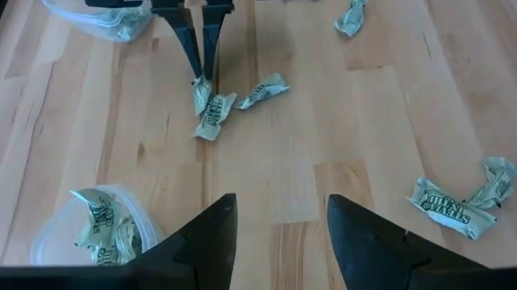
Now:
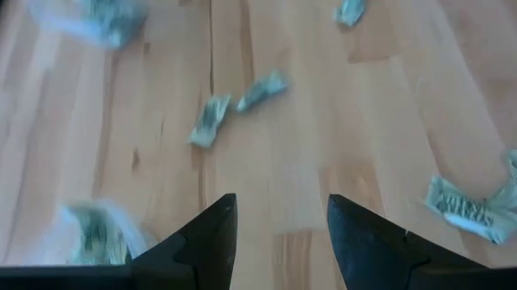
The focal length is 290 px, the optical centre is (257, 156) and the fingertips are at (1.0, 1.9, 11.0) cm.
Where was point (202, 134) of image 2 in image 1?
[207, 129]
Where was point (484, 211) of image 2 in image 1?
[463, 210]
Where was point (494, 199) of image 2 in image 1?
[472, 200]
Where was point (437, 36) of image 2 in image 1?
[427, 50]
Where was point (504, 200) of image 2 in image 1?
[480, 201]
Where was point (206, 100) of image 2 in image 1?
[212, 97]
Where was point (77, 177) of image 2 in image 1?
[82, 165]
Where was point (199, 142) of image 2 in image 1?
[204, 136]
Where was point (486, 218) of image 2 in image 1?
[464, 216]
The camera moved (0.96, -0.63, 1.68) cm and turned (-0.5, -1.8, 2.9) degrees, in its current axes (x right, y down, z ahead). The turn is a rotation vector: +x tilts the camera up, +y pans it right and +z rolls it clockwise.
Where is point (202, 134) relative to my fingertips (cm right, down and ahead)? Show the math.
Same point in image 1: (207, 129)
Lens distortion: small
With the camera's turn undone = (207, 129) rotated by (0.5, 1.8, -2.9) degrees = (215, 129)
Shift in x = 215 - 202 = 13 px
Pixels from centre = 215 - 257 = -42 px
Depth = (focal length * move right - pixels from centre * move ahead) / shift = (290 * 0.96 - (-42) * 1.68) / 13 = (278.4 - (-70.56)) / 13 = 348.96 / 13 = 26.8 cm
Right of the camera = (x - centre x) * depth / focal length = (202 - 257) * 26.8 / 290 = -5.1 cm
Down from the camera = (y - centre y) * depth / focal length = (134 - 156) * 26.8 / 290 = -2.0 cm
From the fingertips = (right, down, depth) - fingertips = (-5.1, -2.0, 26.8) - (1.0, 1.9, 11.0) = (-6.1, -3.9, 15.8) cm
Is that point where the fingertips would close? no
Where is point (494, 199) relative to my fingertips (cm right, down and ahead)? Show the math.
Same point in image 1: (472, 200)
Lens distortion: small
With the camera's turn undone = (472, 200) rotated by (0.5, 1.8, -2.9) degrees = (488, 187)
Shift in y = 187 - 199 = -12 px
Pixels from centre = 187 - 156 = 31 px
Depth = (focal length * move down - pixels from centre * move ahead) / shift = (290 * (-0.63) - 31 * 1.68) / (-12) = (-182.7 - 52.08) / (-12) = -234.78 / (-12) = 19.6 cm
Right of the camera ≈ 16.2 cm
Down from the camera ≈ 3.0 cm
From the fingertips = (right, down, depth) - fingertips = (16.2, 3.0, 19.6) - (1.0, 1.9, 11.0) = (15.2, 1.1, 8.6) cm
Is that point where the fingertips would close? no
